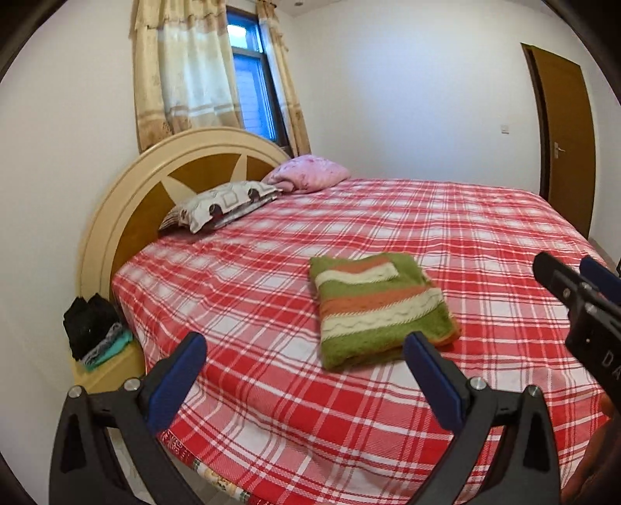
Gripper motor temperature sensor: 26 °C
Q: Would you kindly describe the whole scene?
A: This is a bedroom with white walls, a curtained window and a door at the back. A large bed has pillows near its headboard and a folded knitted item on its cover, and more folded clothes are piled beside it. Dark gripper fingers with blue pads are visible in the foreground.
Q: Roughly how much farther back than the folded knit garment at (x=379, y=307) is the spot at (x=197, y=117)? No need to be exact. Spell it out.
A: eighty-three centimetres
Q: How far is the red plaid bedspread at (x=446, y=232) from me, looking through this camera? No need to be exact. Spell it out.
A: sixty-three centimetres
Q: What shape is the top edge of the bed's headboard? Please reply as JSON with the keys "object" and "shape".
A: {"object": "headboard", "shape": "curved arch"}
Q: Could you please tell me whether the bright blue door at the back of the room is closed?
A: The door at the back looks closed, but it is brown rather than bright blue.
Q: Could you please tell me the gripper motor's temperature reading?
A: The gripper motor's temperature reading is 26 °C.
Q: From the camera, how far is the round headboard at (x=155, y=182)? No need to be exact. Spell it out.
A: one hundred four centimetres
